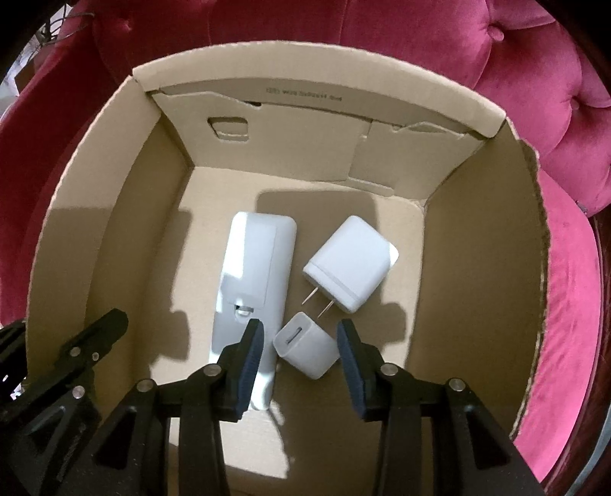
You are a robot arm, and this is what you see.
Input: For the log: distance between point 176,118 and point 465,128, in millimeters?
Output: 178
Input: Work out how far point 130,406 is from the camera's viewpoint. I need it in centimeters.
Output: 4.9
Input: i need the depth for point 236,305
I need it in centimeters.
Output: 14.2
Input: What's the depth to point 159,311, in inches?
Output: 6.3
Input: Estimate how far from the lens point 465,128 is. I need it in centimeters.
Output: 8.6
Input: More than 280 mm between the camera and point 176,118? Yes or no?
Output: no
